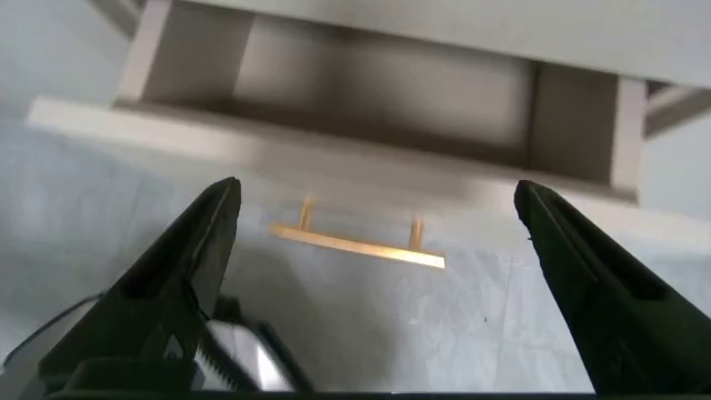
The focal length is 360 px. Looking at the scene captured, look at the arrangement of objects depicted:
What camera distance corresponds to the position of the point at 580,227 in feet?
0.326

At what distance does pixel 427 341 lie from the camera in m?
0.653

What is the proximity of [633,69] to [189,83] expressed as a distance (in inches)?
11.89

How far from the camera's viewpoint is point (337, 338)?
26.32 inches

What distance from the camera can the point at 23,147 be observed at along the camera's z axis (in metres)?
0.762

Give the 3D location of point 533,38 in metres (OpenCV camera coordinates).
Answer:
(0.091, -0.081, 0.183)

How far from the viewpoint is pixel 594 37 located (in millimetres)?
174

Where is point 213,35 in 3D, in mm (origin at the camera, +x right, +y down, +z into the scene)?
(-122, -143, 315)

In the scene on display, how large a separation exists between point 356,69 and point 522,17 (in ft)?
0.739

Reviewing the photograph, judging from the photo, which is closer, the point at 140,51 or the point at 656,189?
the point at 140,51

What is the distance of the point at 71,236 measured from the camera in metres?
0.722

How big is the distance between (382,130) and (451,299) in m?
0.414

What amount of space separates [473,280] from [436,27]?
0.562 meters

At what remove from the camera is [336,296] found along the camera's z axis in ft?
2.222

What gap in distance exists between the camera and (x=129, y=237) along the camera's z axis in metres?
0.714

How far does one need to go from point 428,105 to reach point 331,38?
0.405ft

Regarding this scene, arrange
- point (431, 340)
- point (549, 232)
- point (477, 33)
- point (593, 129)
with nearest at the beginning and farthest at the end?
point (549, 232) < point (477, 33) < point (593, 129) < point (431, 340)

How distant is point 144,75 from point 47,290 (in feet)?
2.284

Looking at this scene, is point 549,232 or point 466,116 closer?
point 549,232

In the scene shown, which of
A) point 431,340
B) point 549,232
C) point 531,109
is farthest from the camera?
point 431,340

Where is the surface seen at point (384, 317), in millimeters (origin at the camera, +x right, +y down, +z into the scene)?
(56, 216, 667)

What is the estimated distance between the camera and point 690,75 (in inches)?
7.48

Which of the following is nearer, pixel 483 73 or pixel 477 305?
pixel 483 73
